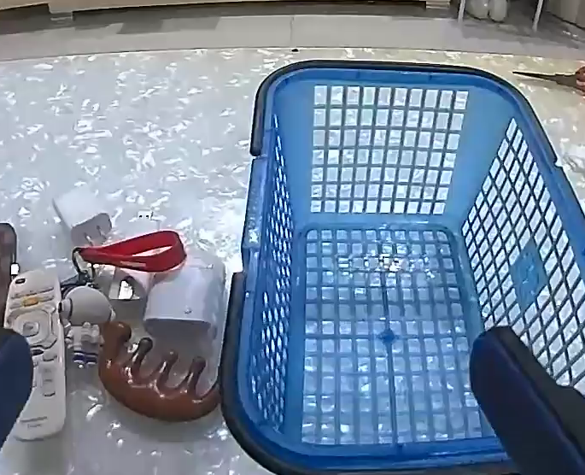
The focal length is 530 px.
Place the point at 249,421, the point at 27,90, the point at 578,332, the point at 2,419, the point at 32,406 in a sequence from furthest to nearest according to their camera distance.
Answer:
the point at 27,90 > the point at 32,406 > the point at 578,332 > the point at 249,421 > the point at 2,419

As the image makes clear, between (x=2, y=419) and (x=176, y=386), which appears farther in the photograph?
(x=176, y=386)

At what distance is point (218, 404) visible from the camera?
330 millimetres

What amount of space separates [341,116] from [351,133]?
16mm

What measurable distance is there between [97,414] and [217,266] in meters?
0.142

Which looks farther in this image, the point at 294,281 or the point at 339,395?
the point at 294,281

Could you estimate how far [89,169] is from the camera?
47.0 cm

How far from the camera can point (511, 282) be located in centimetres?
33.0

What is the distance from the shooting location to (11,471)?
0.960 feet

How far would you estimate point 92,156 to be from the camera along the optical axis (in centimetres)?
48.3

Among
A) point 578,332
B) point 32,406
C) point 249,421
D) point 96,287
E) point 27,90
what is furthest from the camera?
point 27,90

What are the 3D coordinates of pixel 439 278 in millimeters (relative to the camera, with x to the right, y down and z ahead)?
(112, 32, 391)

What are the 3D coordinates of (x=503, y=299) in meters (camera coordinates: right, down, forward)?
(0.144, 0.045, 0.338)

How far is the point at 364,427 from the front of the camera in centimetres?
30.9

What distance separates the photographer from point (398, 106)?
1.155 feet

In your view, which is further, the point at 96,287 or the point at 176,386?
the point at 96,287

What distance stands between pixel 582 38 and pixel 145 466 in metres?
1.929

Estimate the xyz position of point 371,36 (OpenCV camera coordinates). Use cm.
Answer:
(25.0, -61.4, 152.4)

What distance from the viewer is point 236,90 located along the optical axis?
55.7 cm

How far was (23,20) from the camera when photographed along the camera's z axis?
1.630 meters

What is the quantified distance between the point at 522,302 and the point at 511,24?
1.646 m

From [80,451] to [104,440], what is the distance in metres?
0.019

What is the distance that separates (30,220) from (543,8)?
187.5 centimetres
